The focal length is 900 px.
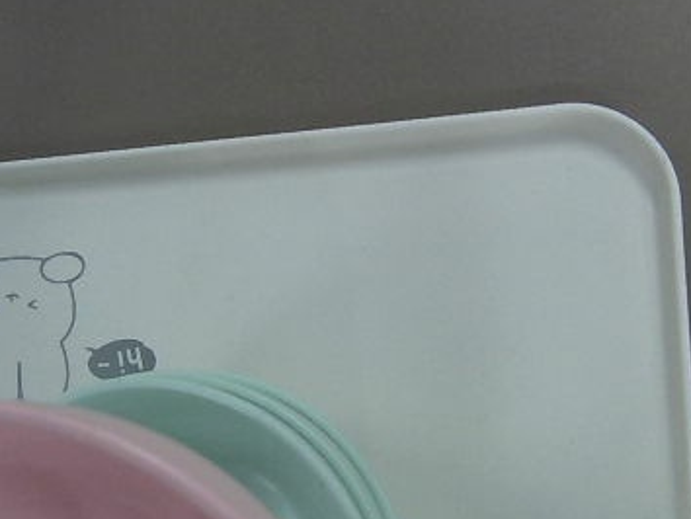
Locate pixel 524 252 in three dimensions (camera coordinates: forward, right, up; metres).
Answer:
(0.314, 0.061, 0.002)

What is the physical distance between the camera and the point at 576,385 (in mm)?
307

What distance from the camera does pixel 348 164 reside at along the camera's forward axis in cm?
32.9

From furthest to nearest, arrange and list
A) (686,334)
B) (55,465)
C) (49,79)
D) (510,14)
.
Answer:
(49,79), (510,14), (686,334), (55,465)

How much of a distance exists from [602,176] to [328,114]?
9.8 centimetres

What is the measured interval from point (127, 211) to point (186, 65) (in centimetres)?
6.0

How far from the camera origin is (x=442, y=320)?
31.8 cm

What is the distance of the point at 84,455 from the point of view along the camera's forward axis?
0.659 feet

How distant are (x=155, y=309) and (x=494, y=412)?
0.131 meters

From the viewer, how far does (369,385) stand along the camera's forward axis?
1.053 ft

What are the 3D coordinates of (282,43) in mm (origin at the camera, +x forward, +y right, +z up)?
(339, -24, 80)

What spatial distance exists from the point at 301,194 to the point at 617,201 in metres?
0.110

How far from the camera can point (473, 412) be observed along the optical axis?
313 mm

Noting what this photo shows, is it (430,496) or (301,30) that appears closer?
(430,496)

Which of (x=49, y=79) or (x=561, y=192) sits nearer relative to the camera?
(x=561, y=192)

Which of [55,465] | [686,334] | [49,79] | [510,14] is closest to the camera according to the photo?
[55,465]

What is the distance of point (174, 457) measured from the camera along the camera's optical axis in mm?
198

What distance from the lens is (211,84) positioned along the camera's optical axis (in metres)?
0.343

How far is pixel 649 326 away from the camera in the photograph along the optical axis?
0.997 ft

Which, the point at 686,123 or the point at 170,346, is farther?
the point at 170,346

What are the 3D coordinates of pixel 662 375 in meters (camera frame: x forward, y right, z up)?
(0.302, 0.104, -0.038)

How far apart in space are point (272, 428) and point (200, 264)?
7.2cm

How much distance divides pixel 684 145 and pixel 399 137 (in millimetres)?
95
